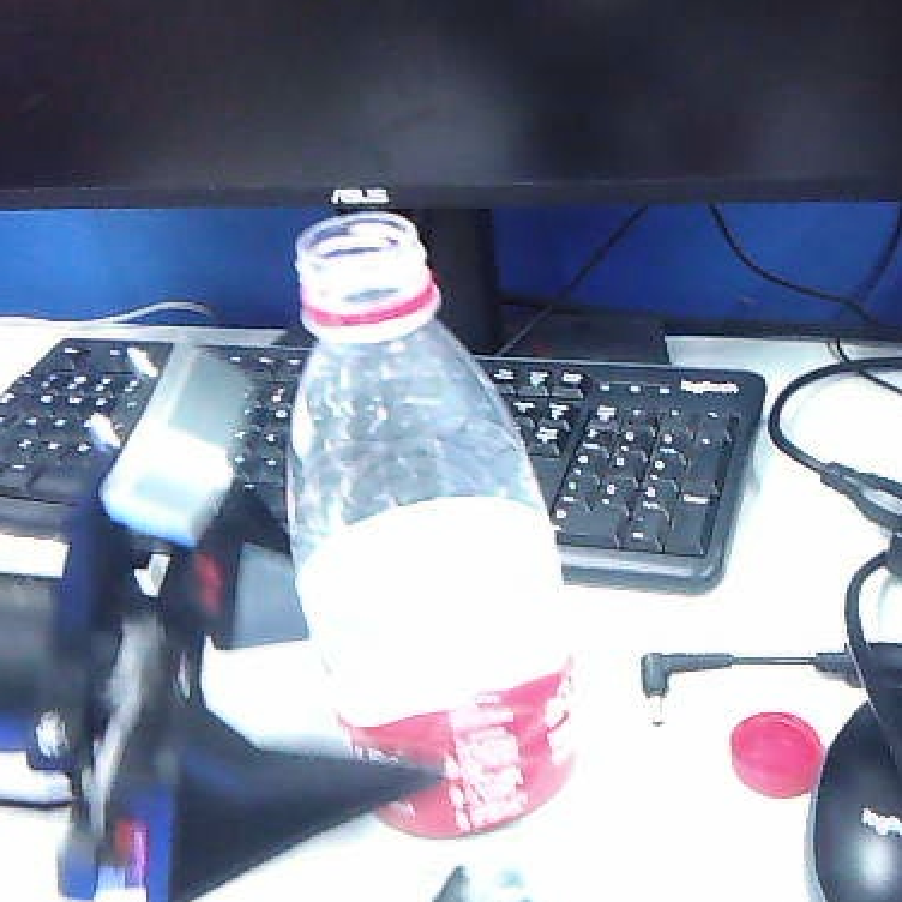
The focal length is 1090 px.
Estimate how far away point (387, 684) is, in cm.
31.0
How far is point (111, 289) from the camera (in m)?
0.802
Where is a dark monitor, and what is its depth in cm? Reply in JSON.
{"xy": [25, 44], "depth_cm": 54.2}
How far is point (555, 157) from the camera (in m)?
0.513
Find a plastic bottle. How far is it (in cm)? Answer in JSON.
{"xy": [418, 524], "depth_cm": 28.4}
